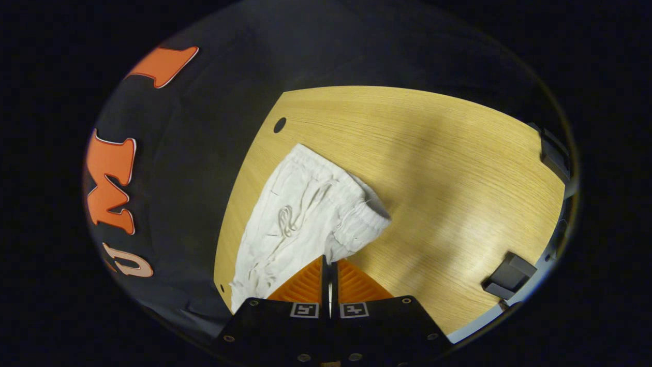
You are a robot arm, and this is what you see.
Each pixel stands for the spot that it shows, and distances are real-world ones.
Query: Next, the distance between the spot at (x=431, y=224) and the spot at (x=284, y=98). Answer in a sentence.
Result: A string stretched from the spot at (x=431, y=224) to the spot at (x=284, y=98) would measure 58.5 centimeters.
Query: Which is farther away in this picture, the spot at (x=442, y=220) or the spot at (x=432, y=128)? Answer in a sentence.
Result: Comparing the spot at (x=442, y=220) with the spot at (x=432, y=128), the object at greater depth is the spot at (x=432, y=128).
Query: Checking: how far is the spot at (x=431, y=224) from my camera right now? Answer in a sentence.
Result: The photo places the spot at (x=431, y=224) at a depth of 15.3 centimeters.
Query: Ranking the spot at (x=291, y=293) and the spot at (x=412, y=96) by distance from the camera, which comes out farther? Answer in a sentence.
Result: Out of the spot at (x=291, y=293) and the spot at (x=412, y=96), the one further from the camera is the spot at (x=412, y=96).
